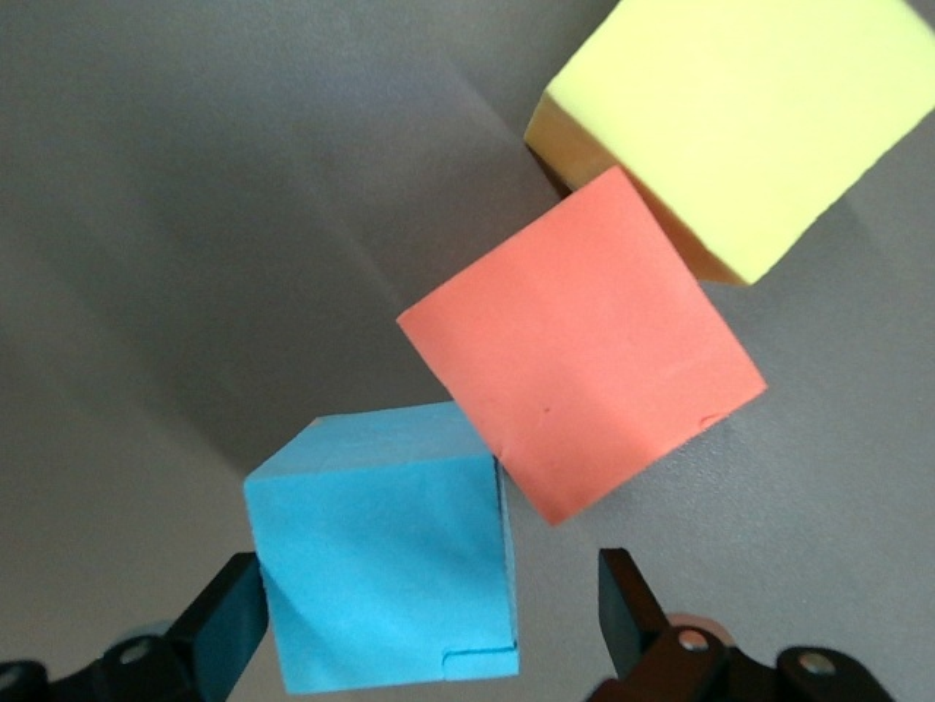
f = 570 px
(1) Which side of the light blue block located at (377,511) is the midpoint between the light blue block located at (377,511) and the orange block located at (586,354), left or right?
Solution: right
(2) If I want to set a napkin beside the orange block located at (586,354) on the side away from the light blue block located at (377,511), which side of the orange block located at (586,354) is that in the image, left or right?
Solution: right
